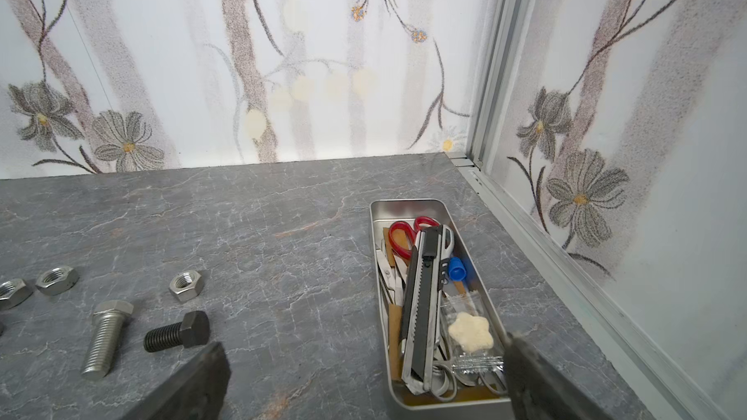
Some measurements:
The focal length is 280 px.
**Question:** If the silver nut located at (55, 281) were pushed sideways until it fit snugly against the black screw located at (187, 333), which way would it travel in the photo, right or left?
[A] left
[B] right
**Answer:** B

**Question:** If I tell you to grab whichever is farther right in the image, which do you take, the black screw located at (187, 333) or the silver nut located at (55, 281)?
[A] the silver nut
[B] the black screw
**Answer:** B

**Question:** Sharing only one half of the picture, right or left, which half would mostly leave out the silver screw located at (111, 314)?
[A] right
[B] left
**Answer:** A

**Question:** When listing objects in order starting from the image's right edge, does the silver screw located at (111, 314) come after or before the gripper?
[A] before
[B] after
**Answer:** B

